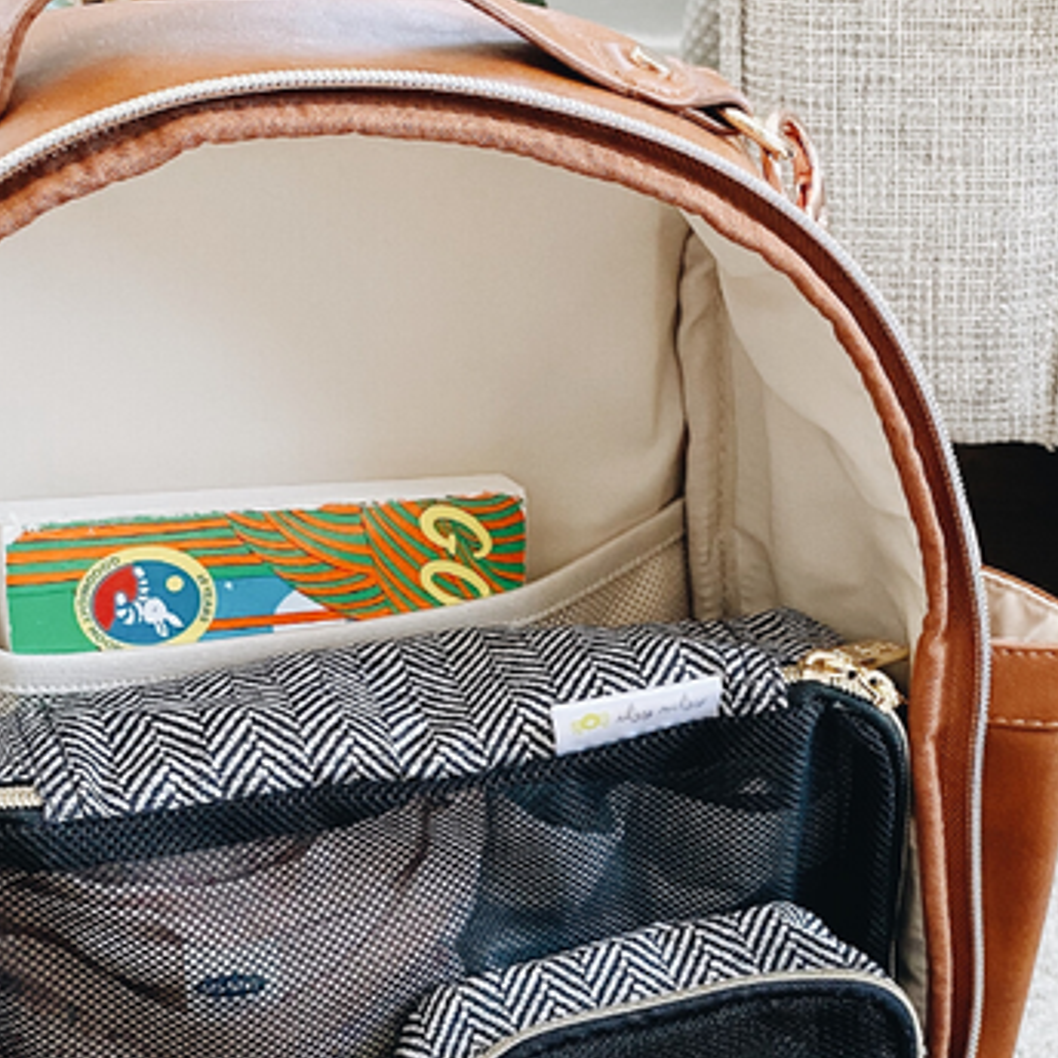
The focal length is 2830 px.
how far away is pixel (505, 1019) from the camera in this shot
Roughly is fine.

That's 24 in.

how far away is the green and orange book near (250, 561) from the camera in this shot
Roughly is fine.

That's 26 in.

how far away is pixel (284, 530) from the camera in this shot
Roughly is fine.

That's 26 in.

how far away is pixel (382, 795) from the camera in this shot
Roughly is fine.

That's 24 in.

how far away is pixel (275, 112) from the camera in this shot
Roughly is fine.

That's 21 in.

